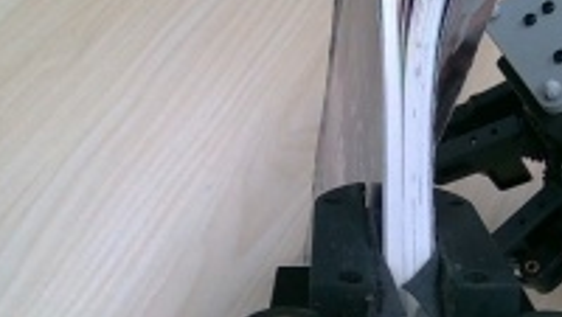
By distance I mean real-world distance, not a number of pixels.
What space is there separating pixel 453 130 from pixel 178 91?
0.661 ft

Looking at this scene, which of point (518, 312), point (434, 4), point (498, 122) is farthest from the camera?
point (498, 122)

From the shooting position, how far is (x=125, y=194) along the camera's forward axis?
378mm

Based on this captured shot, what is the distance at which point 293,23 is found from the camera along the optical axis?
447mm

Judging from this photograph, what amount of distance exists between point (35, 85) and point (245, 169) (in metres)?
0.15

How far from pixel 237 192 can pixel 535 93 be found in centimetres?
20.7

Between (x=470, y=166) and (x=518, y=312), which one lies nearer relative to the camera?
(x=518, y=312)

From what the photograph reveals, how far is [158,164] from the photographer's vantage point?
389 millimetres

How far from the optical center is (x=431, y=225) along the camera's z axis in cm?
8.8

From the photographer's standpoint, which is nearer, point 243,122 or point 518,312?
point 518,312

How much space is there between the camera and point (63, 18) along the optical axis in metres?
0.45

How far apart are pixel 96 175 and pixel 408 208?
0.33 meters

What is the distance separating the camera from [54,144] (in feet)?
1.30

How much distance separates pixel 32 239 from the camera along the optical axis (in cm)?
36.4

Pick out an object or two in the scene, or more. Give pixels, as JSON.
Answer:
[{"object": "pages", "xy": [380, 40]}]

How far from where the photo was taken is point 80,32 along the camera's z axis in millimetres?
445

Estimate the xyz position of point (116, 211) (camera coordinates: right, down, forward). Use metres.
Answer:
(-0.097, 0.032, 0.372)

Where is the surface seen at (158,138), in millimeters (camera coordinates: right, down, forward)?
(-76, -12, 398)
